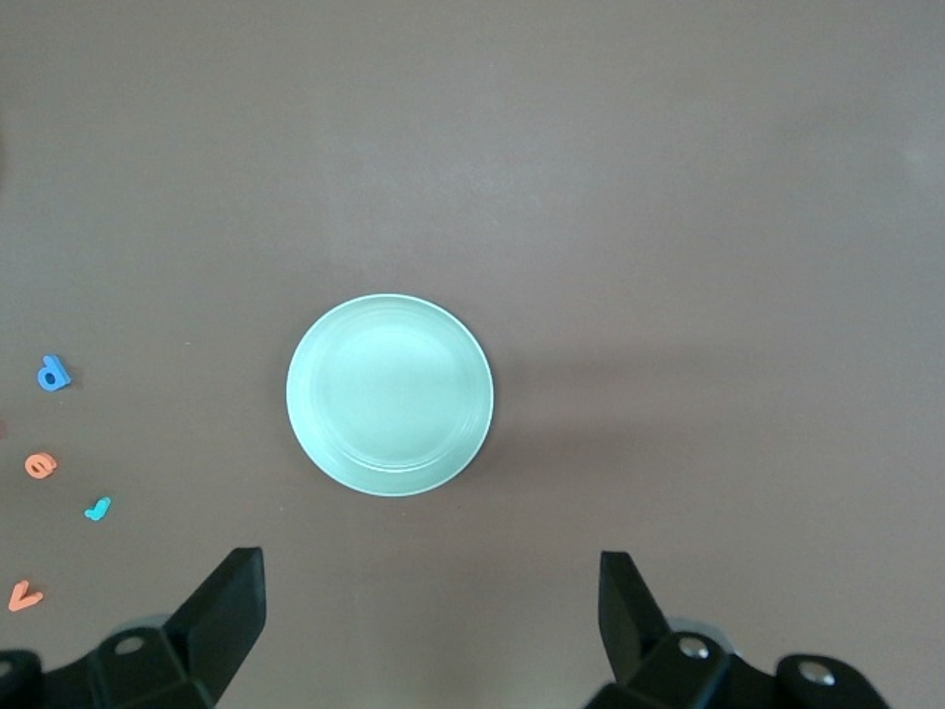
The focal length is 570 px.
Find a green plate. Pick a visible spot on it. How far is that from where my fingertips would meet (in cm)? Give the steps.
Where the fingertips would meet: pixel (438, 564), depth ≈ 16.4 cm
Green plate: pixel (392, 393), depth ≈ 56.6 cm
Forward = object depth - fingertip depth = 56.6 - 16.4 = 40.2 cm
Right of the fingertips ≈ -7.3 cm
Down from the fingertips ≈ -2.3 cm
Distance = √(forward² + right² + down²) = √(40.2² + (-7.3)² + (-2.3)²) = 40.9 cm
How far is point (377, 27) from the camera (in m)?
0.516
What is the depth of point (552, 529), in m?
0.586
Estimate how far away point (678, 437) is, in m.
0.568
